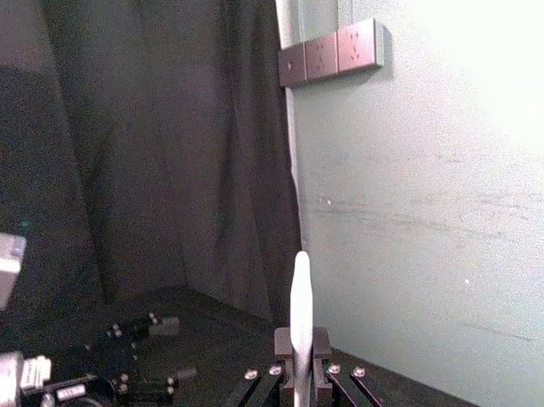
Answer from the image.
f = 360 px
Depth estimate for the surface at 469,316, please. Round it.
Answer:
70 cm.
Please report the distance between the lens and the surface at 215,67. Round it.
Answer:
84 cm.
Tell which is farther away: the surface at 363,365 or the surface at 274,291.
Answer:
The surface at 274,291.
